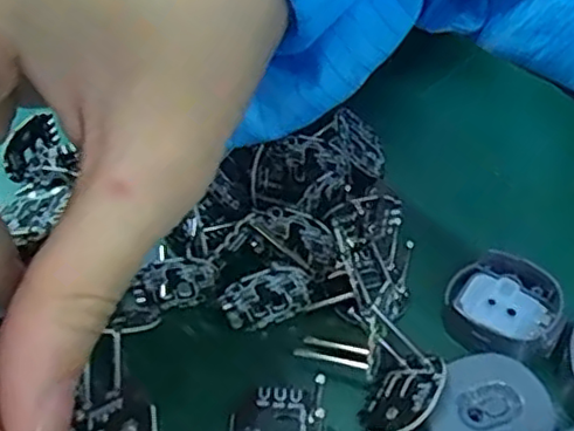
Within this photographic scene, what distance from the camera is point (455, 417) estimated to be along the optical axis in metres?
0.162

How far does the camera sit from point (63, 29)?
0.355 feet

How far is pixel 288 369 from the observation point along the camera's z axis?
0.192 metres

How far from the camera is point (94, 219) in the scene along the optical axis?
12.1 cm

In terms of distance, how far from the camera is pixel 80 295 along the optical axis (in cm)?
11.9

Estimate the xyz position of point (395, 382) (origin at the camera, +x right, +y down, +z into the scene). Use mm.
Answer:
(26, 40, 174)

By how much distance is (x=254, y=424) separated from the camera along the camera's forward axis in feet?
0.568

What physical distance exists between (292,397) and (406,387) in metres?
0.029

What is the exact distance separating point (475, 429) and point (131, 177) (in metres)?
0.096

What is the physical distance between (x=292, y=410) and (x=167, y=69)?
0.094 metres

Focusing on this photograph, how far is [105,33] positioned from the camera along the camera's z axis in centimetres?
11.4

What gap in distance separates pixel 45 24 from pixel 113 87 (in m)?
0.017

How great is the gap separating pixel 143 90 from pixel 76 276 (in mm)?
35

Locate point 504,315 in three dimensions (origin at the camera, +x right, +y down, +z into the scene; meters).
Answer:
(0.056, 0.026, 0.186)

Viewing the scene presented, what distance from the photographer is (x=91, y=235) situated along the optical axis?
12.0 centimetres

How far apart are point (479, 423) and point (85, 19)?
0.120m

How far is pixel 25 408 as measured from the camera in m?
0.113
